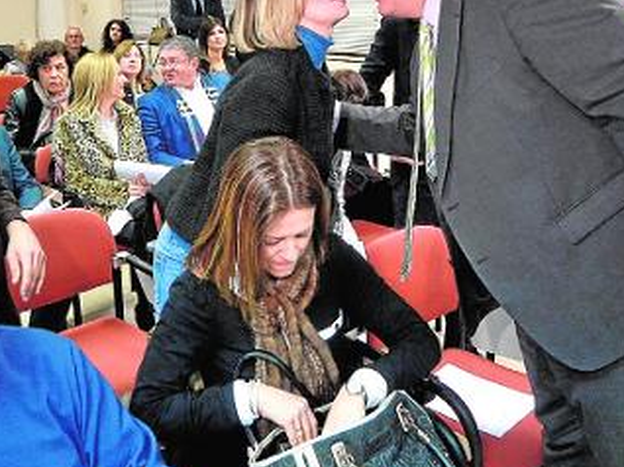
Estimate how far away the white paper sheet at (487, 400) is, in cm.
199.2
